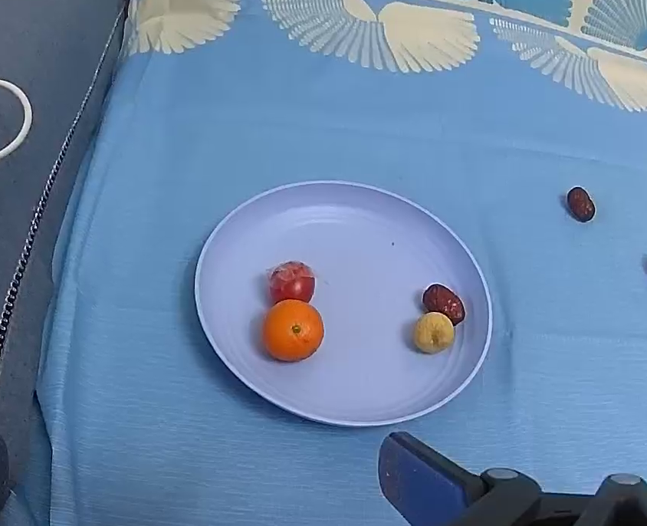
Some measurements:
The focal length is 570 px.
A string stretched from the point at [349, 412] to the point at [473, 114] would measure 372 millimetres.
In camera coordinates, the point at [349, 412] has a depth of 342 millimetres.
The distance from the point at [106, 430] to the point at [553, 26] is 767 millimetres.
